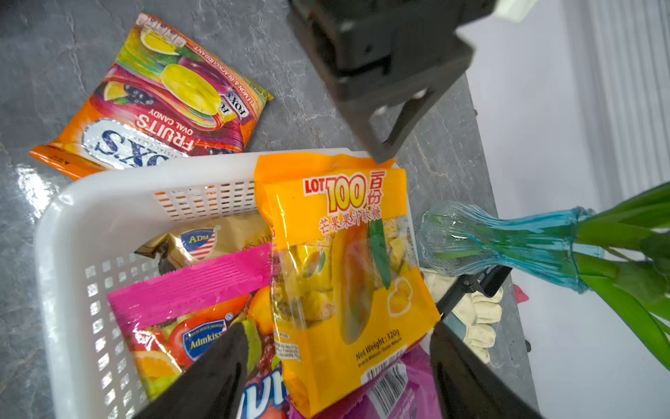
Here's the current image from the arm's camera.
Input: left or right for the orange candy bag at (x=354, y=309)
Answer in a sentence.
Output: To reach the orange candy bag at (x=354, y=309), the hand has to go right.
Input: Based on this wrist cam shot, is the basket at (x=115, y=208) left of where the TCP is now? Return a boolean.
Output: True
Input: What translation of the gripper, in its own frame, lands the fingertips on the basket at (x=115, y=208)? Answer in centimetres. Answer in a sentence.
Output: It's 13.5 centimetres to the left, 2.2 centimetres up and 6.3 centimetres forward.
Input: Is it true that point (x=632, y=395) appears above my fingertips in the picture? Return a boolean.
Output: False.
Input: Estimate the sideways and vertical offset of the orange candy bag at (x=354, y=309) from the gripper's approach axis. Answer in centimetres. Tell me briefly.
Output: It's 1.3 centimetres to the right and 5.6 centimetres down.
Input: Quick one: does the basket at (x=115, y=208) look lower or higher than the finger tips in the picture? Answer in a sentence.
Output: The basket at (x=115, y=208) is higher in the picture.
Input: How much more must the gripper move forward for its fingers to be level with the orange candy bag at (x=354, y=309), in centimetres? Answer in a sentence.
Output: The along-axis distance from the fingertips to the orange candy bag at (x=354, y=309) works out to 6.3 centimetres.
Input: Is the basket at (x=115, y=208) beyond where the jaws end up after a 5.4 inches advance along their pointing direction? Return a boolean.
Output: False
